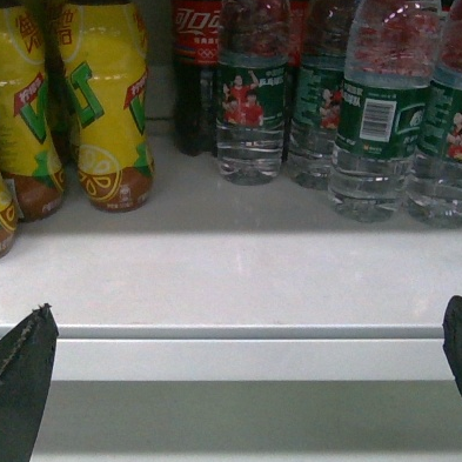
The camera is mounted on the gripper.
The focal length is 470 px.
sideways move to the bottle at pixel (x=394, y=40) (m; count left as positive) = -0.13
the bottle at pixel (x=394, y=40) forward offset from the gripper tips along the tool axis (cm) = 28
